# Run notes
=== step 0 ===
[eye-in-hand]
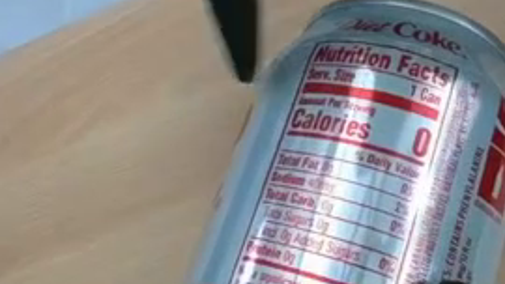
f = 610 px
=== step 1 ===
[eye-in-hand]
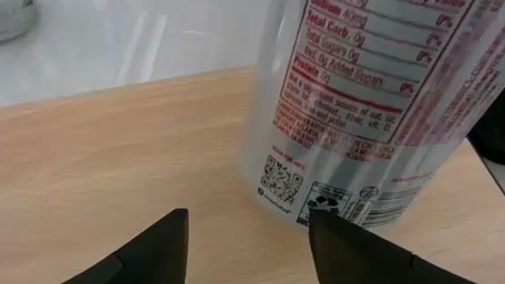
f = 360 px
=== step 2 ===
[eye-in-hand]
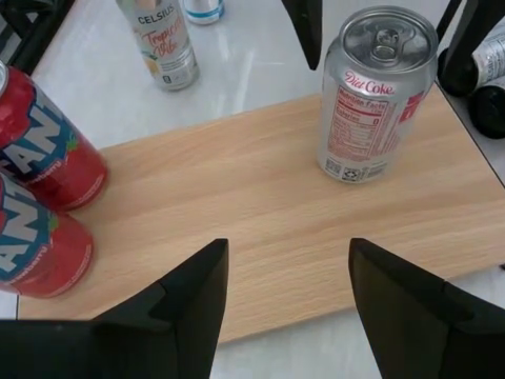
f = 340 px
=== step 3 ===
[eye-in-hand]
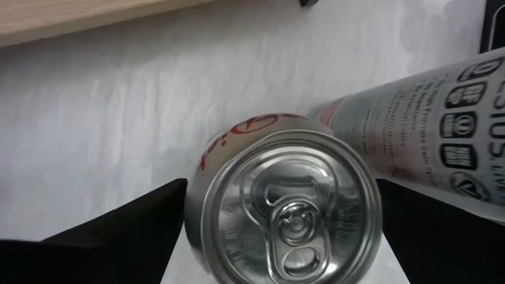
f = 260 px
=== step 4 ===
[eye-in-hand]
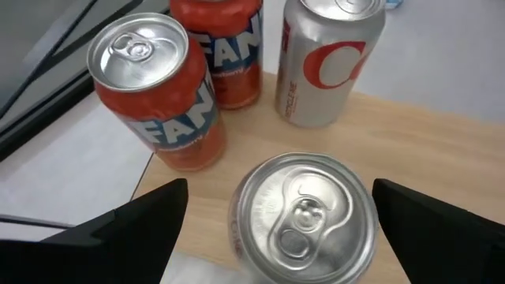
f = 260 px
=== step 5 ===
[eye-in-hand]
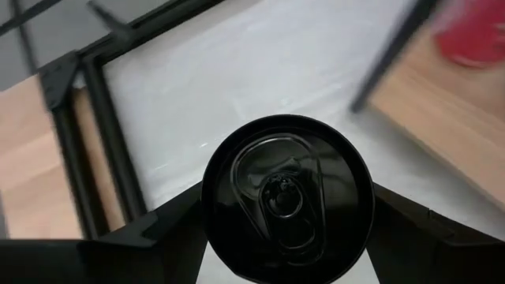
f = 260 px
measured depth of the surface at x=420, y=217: 7.0 cm
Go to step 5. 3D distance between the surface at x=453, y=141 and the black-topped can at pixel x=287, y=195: 18.9 cm
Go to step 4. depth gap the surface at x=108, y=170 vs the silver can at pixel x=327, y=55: 12.6 cm
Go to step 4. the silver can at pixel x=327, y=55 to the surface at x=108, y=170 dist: 25.7 cm
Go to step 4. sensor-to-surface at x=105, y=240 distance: 5.9 cm
